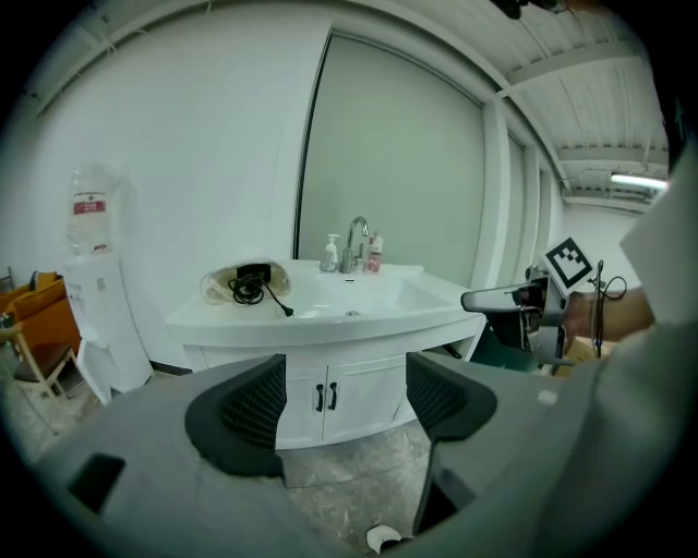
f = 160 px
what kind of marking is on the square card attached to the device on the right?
it has a black and white blocky pattern, like a fiducial marker.

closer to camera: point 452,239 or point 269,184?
point 269,184

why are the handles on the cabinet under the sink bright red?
they aren't red, the cabinet handles are black.

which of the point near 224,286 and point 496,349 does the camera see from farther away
point 496,349

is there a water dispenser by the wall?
yes, on the left

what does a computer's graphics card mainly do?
it handles the work of rendering images and video for the display.

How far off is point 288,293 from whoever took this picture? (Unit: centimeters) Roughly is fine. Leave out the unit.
48

